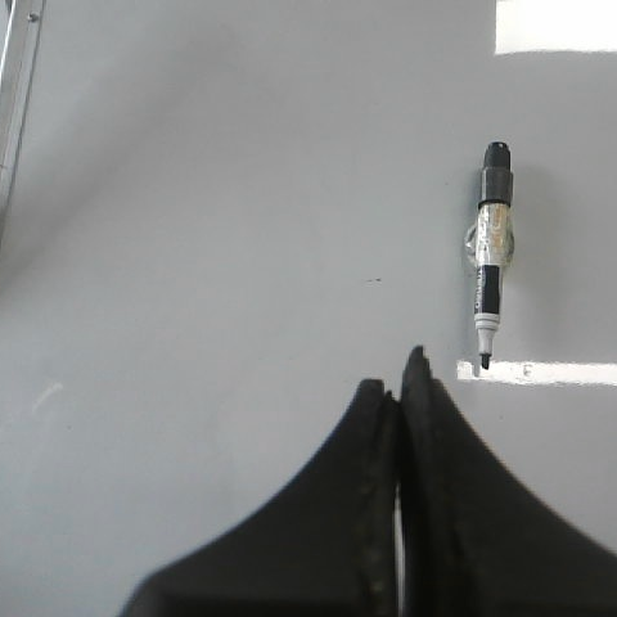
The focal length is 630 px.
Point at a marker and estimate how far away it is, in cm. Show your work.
Location: (495, 237)
Endpoints: (494, 143), (494, 334)
Size in the image = 334 - 143 = 191 px
Actual size ≈ 11.7 cm
Depth = focal length · actual size / size in the image = 630 · 11.7 / 191 = 38.6 cm
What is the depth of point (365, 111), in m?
0.408
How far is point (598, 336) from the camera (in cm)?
37.4
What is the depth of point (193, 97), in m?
0.410
